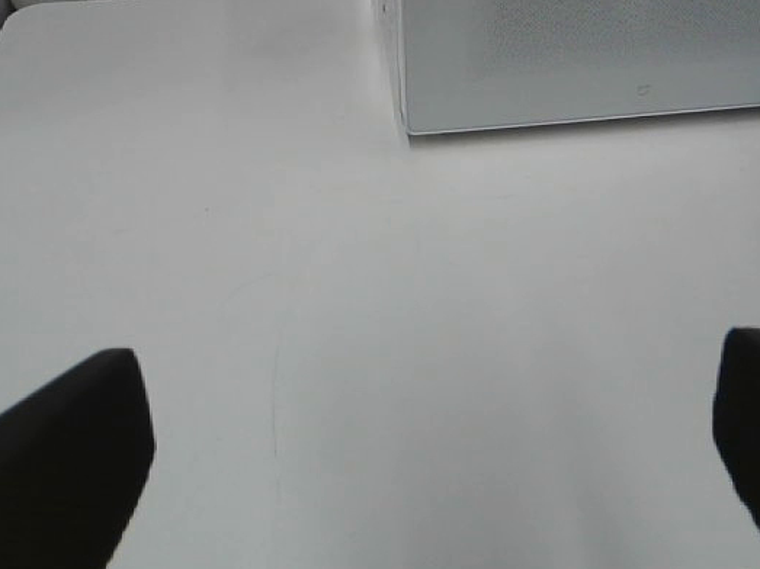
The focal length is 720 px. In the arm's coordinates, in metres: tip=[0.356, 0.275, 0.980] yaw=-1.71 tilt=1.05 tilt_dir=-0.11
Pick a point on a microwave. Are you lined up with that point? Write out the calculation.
Microwave: at (640, 15)
Going straight down, the gripper lands: below the image
Offset right in the image: about 0.135 m
Offset up in the image: about 0.373 m
Image right, in the arm's axes = (cos(yaw), sin(yaw)) = (cos(-1.71), sin(-1.71)) = (-0.139, -0.990)
Image up, in the arm's axes = (-sin(yaw), cos(yaw)) = (0.990, -0.139)
Move = offset right * image right + offset up * image up = 0.135 * (-0.139, -0.990) + 0.373 * (0.990, -0.139) = (0.351, -0.185) m
Target = tip + move = (0.356, 0.275) + (0.351, -0.185) = (0.707, 0.090) m
Length of the move = sqrt(0.351^2 + (-0.185)^2) = 0.397 m
Lined up (within 0.02 m)? 0.397 >= 0.02, so no
